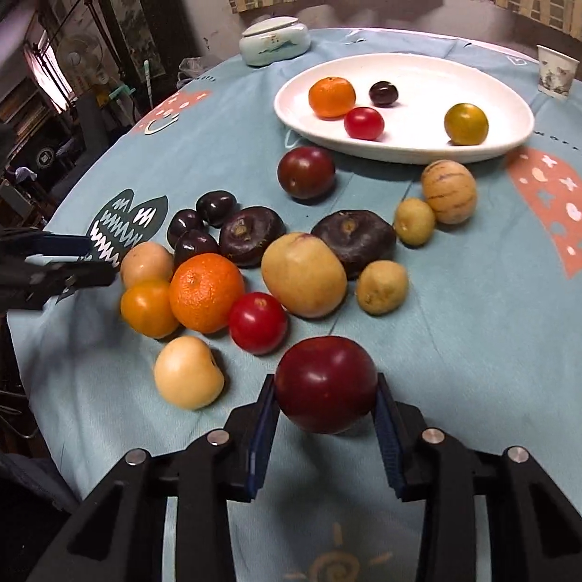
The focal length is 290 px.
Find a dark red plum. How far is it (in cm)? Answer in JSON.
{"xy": [326, 383], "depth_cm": 9.4}
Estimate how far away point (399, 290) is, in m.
0.140
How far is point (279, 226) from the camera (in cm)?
17.8
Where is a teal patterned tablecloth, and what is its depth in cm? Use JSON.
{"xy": [496, 303], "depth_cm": 14.7}
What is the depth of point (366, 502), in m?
0.115
